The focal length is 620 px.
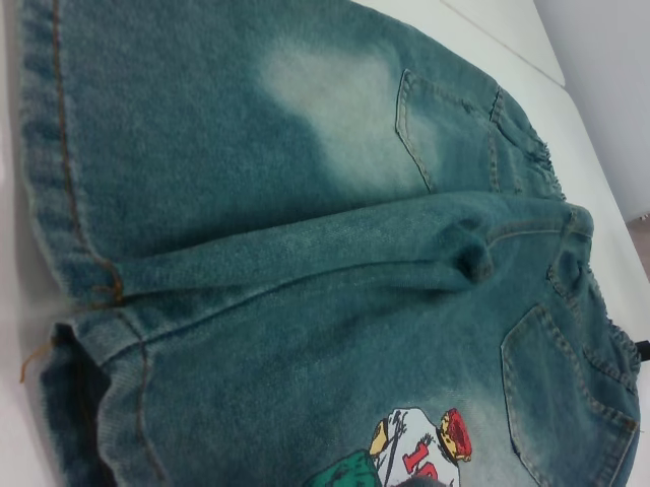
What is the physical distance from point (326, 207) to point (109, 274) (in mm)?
141

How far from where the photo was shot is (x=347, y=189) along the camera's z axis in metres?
0.319

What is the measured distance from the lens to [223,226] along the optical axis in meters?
0.238

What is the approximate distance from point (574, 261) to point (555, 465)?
7.74 inches

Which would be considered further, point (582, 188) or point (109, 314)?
point (582, 188)

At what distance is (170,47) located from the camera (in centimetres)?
25.4

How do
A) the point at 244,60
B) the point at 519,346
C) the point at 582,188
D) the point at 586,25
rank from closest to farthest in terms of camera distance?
1. the point at 244,60
2. the point at 519,346
3. the point at 582,188
4. the point at 586,25

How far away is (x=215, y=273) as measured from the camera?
0.646ft

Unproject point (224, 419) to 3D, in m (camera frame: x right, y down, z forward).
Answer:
(-0.031, 0.057, 0.205)

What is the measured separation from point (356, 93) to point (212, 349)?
203 millimetres

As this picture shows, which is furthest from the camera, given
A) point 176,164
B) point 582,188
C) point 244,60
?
point 582,188

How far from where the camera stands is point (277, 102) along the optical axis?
0.295 meters

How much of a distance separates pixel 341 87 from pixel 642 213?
2.044ft

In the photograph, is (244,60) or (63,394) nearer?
(63,394)

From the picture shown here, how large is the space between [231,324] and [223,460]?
0.144 feet

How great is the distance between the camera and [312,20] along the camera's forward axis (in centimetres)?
34.7

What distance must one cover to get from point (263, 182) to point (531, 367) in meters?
0.237

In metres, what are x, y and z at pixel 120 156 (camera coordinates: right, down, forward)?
(-0.068, -0.031, 0.215)

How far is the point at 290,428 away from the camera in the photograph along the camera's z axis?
0.225 m

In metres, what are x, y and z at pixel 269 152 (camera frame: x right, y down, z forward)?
(-0.021, -0.042, 0.275)

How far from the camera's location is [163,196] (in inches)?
8.70

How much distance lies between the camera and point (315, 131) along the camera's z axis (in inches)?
12.20

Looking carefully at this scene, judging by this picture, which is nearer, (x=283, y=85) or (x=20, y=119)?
(x=20, y=119)
